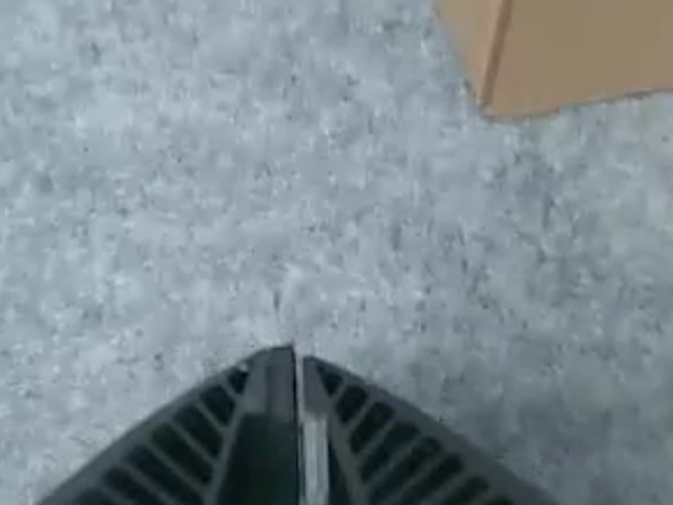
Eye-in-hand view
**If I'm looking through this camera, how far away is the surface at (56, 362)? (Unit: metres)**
0.201 metres, roughly.

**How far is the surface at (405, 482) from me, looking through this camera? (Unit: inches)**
The camera is 4.3 inches from the surface at (405, 482).

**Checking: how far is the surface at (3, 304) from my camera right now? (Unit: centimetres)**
Approximately 20.7 centimetres.

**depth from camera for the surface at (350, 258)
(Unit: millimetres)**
I'd estimate 215 millimetres.

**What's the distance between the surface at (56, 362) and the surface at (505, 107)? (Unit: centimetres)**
11.0 centimetres or so.

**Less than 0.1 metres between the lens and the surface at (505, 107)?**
No.

